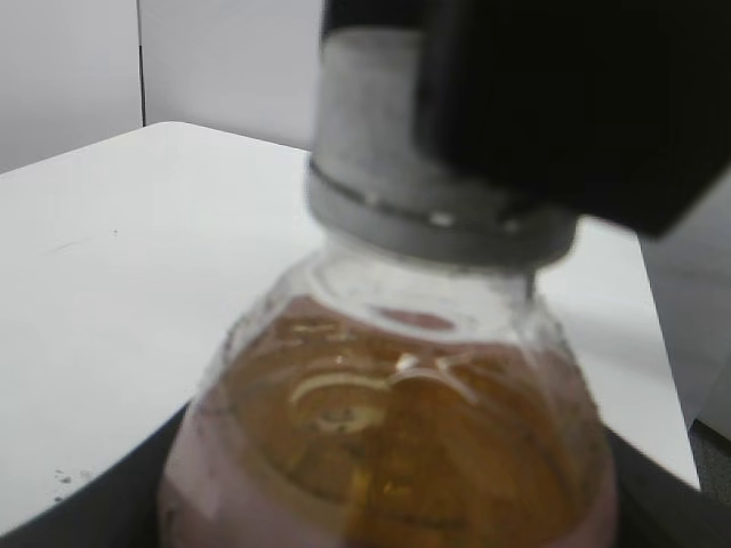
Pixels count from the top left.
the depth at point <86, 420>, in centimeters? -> It's about 28.1 centimetres away.
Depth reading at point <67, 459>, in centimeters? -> Its depth is about 26.0 centimetres.
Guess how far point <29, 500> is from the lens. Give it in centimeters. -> I'd estimate 23.9 centimetres.
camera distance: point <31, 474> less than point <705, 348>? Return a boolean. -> true
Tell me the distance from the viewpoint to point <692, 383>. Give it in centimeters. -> 66.5 centimetres from the camera.
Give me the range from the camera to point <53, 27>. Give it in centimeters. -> Looks like 63.0 centimetres.
